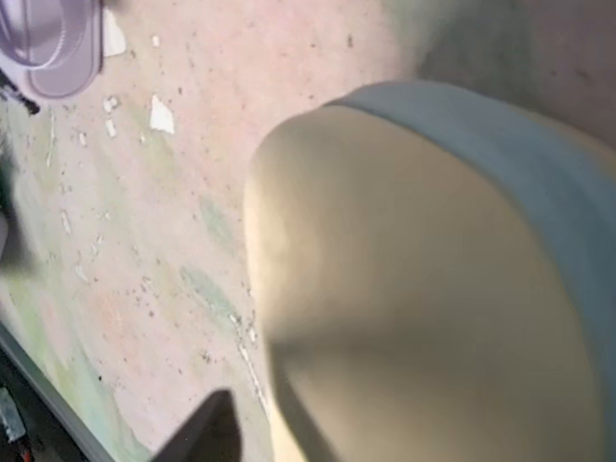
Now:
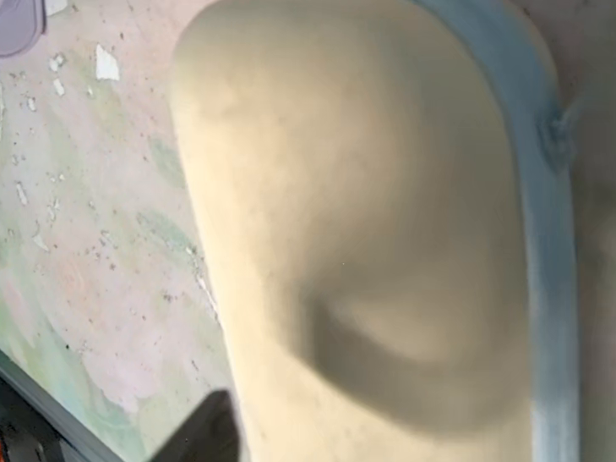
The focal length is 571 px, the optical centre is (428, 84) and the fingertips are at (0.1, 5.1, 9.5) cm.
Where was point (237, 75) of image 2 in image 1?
[294, 224]
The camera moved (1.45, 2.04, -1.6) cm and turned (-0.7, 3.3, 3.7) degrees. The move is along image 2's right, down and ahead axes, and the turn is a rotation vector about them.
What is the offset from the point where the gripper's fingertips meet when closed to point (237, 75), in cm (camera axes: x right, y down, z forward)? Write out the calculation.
In image 1: (294, 224)
Lens distortion: small
With the camera's turn undone = (294, 224) rotated by (0.7, -3.3, -3.7) degrees = (269, 228)
Parallax in y = 228 - 75 = 153 px
Pixels from centre = 228 - 84 = 144 px
Depth = (focal length · move down - pixels from centre · move ahead) / parallax = (571 · 2.04 - 144 · (-1.6)) / 153 = (1164.84 - (-230.4)) / 153 = 1395.24 / 153 = 9.1 cm
Right of the camera = (x - centre x) · depth / focal length = (237 - 428) · 9.1 / 571 = -3.0 cm
Down from the camera = (y - centre y) · depth / focal length = (75 - 84) · 9.1 / 571 = -0.1 cm
Offset = (right, down, depth) - fingertips = (-3.0, -0.1, 9.1) - (0.1, 5.1, 9.5) = (-3.1, -5.2, -0.4) cm
Between the fingers? no
